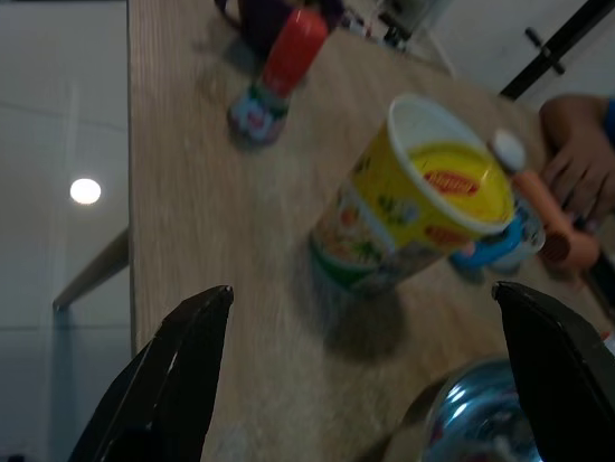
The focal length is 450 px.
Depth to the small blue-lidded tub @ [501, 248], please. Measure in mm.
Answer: 350
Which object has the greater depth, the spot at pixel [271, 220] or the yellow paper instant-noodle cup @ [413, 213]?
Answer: spot at pixel [271, 220]
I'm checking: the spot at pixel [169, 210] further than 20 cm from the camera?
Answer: yep
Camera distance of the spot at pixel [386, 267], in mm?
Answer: 250
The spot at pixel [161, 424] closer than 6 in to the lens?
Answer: yep
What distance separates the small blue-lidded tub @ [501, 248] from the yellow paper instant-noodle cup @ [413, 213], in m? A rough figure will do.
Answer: 0.17
